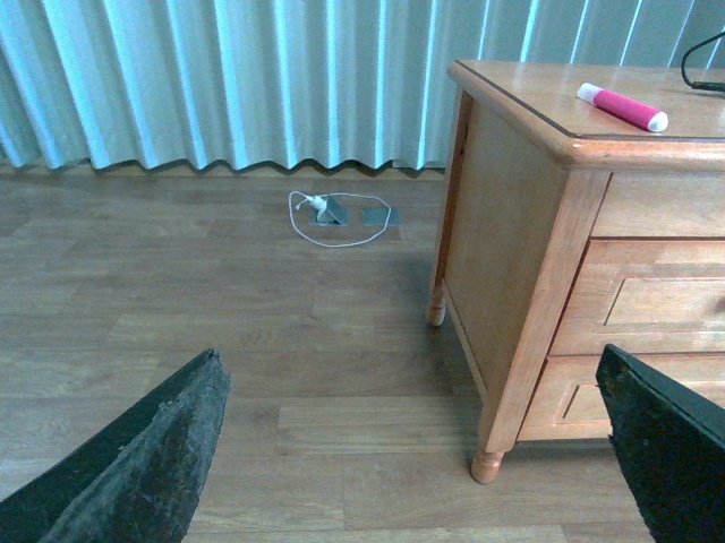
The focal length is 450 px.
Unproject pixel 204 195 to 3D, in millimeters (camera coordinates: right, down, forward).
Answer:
(-498, -262, 1424)

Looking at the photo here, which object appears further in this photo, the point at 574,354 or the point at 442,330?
the point at 442,330

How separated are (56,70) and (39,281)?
0.739m

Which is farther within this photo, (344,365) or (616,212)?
(344,365)

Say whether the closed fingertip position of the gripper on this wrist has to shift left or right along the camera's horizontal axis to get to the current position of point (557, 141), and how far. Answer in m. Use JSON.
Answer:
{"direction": "right", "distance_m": 0.149}

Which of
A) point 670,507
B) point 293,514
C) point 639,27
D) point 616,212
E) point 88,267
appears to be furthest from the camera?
point 639,27

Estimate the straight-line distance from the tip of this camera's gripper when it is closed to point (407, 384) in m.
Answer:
0.739

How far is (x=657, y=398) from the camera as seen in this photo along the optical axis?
81 millimetres

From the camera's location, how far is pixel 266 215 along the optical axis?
1.329 meters

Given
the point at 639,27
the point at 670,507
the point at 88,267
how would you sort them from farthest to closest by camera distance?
the point at 639,27
the point at 88,267
the point at 670,507

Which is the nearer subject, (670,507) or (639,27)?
(670,507)

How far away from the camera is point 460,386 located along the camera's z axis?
32.12 inches

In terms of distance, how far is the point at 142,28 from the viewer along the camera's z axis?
4.304 ft

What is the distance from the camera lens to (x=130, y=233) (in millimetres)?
1210

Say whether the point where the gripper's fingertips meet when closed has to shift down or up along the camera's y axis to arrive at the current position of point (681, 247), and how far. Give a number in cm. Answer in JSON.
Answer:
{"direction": "up", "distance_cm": 5.1}

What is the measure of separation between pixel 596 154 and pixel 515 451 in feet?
1.682

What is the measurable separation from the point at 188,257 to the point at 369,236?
0.477 metres

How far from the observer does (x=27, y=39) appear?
129.4 cm

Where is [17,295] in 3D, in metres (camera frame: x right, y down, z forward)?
(-0.755, 0.040, 0.979)

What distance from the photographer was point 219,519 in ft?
1.965

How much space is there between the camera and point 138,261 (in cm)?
110.1

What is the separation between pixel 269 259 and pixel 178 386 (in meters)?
1.070

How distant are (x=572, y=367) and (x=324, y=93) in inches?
47.80

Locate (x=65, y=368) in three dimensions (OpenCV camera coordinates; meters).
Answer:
(-0.543, 0.166, 0.818)

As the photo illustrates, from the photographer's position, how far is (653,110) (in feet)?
1.204

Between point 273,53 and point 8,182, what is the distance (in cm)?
94.1

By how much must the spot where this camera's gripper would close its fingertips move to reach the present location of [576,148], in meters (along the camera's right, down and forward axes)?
(0.159, -0.123, 0.251)
